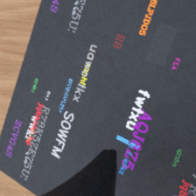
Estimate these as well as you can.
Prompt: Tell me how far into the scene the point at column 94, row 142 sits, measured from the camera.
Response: 149 mm.

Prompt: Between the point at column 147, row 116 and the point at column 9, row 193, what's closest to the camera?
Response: The point at column 147, row 116.

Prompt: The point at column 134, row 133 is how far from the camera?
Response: 137 mm.

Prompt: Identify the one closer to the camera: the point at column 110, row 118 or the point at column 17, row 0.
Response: The point at column 110, row 118.

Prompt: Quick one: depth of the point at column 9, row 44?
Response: 196 mm.

